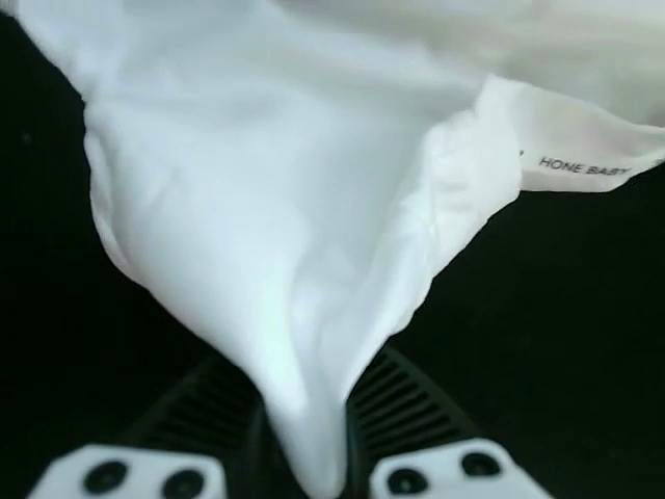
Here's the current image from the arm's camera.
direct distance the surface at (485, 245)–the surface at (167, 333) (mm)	135
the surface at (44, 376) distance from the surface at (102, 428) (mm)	33
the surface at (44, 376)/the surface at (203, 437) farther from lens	surface at (44, 376)
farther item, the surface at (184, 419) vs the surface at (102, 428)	surface at (102, 428)
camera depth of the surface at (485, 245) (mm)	192
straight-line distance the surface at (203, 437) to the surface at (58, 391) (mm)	146
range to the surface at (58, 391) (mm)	198
